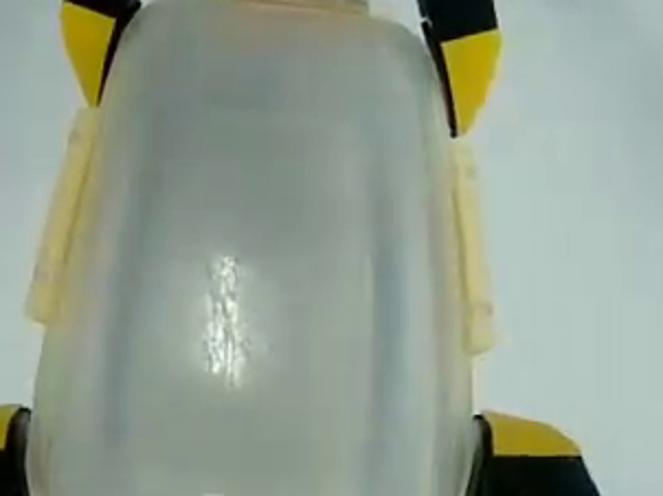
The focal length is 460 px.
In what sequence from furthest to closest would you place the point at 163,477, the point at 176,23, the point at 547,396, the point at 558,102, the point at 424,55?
the point at 558,102 → the point at 547,396 → the point at 424,55 → the point at 176,23 → the point at 163,477

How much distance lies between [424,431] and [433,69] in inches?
4.53

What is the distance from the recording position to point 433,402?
0.358 ft

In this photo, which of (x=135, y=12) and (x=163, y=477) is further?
(x=135, y=12)

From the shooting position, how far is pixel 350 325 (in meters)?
0.11

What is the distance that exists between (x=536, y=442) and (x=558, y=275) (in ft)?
0.48

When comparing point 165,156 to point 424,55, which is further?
point 424,55

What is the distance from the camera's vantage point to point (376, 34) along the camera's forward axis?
5.76 inches

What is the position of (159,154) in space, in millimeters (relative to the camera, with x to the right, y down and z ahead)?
(-45, -24, 113)

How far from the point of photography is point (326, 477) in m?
0.09

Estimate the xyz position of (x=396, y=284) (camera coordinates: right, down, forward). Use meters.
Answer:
(0.016, 0.009, 0.114)

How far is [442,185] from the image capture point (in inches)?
5.20

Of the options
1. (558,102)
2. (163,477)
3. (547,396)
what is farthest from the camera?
(558,102)

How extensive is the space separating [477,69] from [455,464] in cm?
11.7

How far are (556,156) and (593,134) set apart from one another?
0.05 m

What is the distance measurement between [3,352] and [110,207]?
10.3 centimetres

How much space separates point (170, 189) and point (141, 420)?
0.06m

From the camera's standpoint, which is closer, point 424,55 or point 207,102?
point 207,102

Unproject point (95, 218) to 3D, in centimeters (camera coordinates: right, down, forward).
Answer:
(-6.0, -0.7, 10.7)

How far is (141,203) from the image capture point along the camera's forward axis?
0.11 meters

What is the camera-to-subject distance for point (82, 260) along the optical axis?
10.3cm

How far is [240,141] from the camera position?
0.12 m

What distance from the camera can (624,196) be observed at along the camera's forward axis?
0.25m
